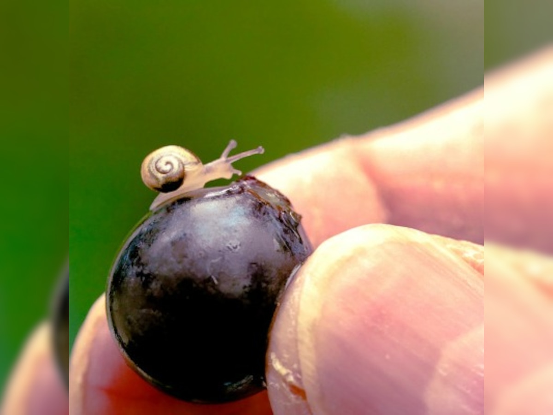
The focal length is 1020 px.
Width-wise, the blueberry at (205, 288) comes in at 0.6 inches.
